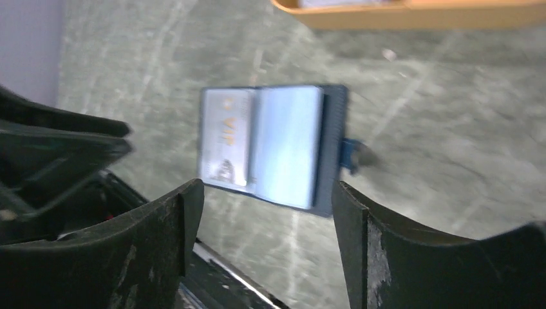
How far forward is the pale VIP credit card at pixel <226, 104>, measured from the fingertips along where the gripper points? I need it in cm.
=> Approximately 12.6 cm.
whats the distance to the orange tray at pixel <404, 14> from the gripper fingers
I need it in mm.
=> Something like 125 mm.
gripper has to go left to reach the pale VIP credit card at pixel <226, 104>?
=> yep
